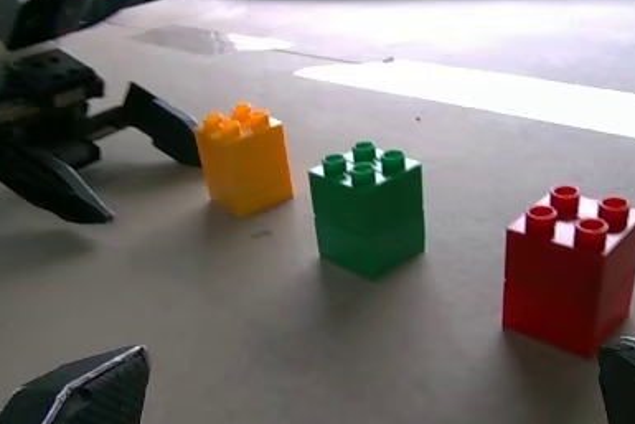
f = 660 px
Test: the red cube @ 573,266 width greater than 3 centimeters? Answer: Yes.
The red cube @ 573,266 — depth in centimetres? A rough figure will do. Answer: Around 19 centimeters.
